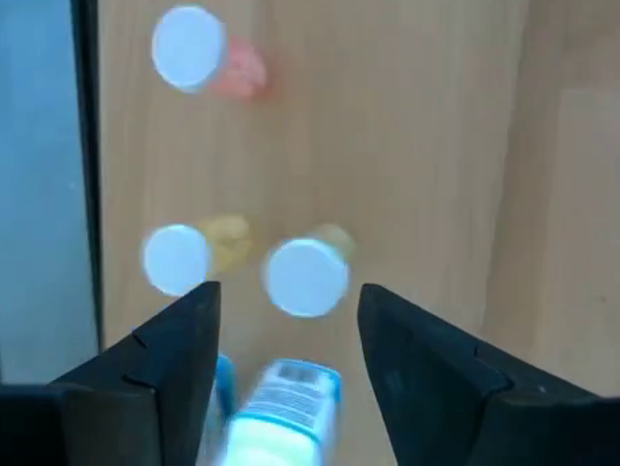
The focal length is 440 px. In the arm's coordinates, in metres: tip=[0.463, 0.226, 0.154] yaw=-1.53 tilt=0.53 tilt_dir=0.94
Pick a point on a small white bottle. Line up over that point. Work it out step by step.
Small white bottle: pixel (283, 424)
Going straight down, the gripper lands at: (331, 282)
Gap right in the image: about -0.019 m
Gap up in the image: about -0.053 m
Image right, in the arm's axes = (cos(yaw), sin(yaw)) = (cos(-1.53), sin(-1.53)) = (0.041, -0.999)
Image up, in the arm's axes = (-sin(yaw), cos(yaw)) = (0.999, 0.041)
Move = gap right * image right + gap up * image up = -0.019 * (0.041, -0.999) + (-0.053) * (0.999, 0.041) = (-0.054, 0.017) m
New position = tip + move = (0.463, 0.226) + (-0.054, 0.017) = (0.409, 0.243) m
Distance to move = sqrt((-0.054)^2 + 0.017^2) = 0.057 m
Lined up already (within 0.02 m)? 0.057 >= 0.02, so no
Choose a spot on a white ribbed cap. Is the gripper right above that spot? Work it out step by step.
White ribbed cap: pixel (175, 252)
Going straight down, the gripper lands at: (331, 282)
Gap right in the image: about -0.062 m
Gap up in the image: about 0.009 m
Image right, in the arm's axes = (cos(yaw), sin(yaw)) = (cos(-1.53), sin(-1.53)) = (0.041, -0.999)
Image up, in the arm's axes = (-sin(yaw), cos(yaw)) = (0.999, 0.041)
Move = gap right * image right + gap up * image up = -0.062 * (0.041, -0.999) + 0.009 * (0.999, 0.041) = (0.006, 0.062) m
New position = tip + move = (0.463, 0.226) + (0.006, 0.062) = (0.469, 0.288) m
Distance to move = sqrt(0.006^2 + 0.062^2) = 0.062 m
Lined up (within 0.02 m)? 0.062 >= 0.02, so no
